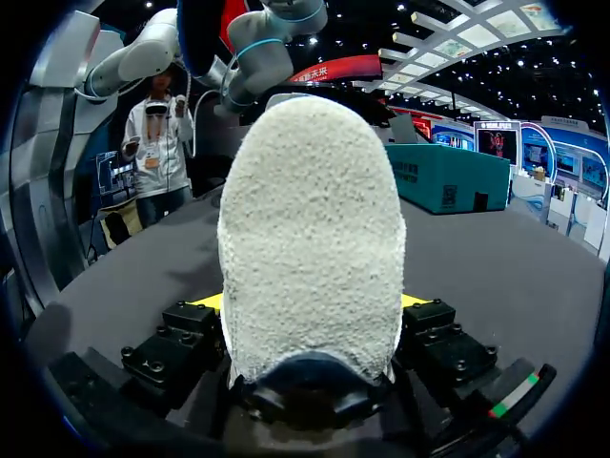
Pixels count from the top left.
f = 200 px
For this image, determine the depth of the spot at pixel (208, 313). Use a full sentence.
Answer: The camera is separated from the spot at pixel (208, 313) by 7.0 cm.
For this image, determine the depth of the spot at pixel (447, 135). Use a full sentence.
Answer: The camera is separated from the spot at pixel (447, 135) by 485.0 cm.
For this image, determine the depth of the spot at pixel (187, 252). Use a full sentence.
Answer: The camera is separated from the spot at pixel (187, 252) by 24.3 cm.
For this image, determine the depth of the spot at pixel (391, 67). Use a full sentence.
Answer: The camera is separated from the spot at pixel (391, 67) by 417.3 cm.
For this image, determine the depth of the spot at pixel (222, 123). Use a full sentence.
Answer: The camera is separated from the spot at pixel (222, 123) by 227.7 cm.
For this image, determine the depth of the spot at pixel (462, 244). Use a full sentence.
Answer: The camera is separated from the spot at pixel (462, 244) by 22.7 cm.
